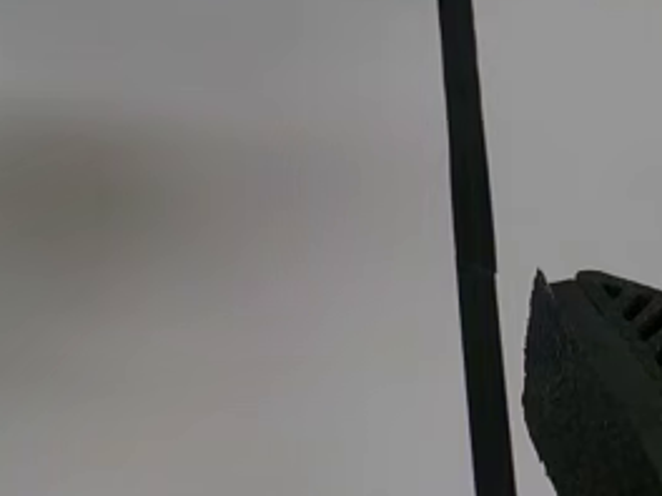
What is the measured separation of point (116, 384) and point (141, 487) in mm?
48

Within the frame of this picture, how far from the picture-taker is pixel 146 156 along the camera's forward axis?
49.2 cm

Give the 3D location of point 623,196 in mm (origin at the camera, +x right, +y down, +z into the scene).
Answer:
(145, -26, 503)

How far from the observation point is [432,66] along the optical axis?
0.527 metres

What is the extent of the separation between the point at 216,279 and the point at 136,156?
79 millimetres

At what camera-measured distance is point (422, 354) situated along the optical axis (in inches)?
18.11

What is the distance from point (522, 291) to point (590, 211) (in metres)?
0.058

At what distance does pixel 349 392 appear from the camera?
0.450 metres

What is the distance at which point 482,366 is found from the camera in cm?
45.9

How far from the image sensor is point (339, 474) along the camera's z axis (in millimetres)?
434

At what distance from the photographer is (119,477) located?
425 mm

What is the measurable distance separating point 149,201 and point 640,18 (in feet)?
0.941

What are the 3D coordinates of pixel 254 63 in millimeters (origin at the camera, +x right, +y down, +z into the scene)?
(-41, -98, 519)

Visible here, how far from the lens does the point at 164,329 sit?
1.491ft

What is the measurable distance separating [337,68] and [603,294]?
0.427 meters

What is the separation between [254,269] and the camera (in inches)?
18.54

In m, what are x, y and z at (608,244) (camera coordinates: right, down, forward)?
(0.134, -0.002, 0.491)
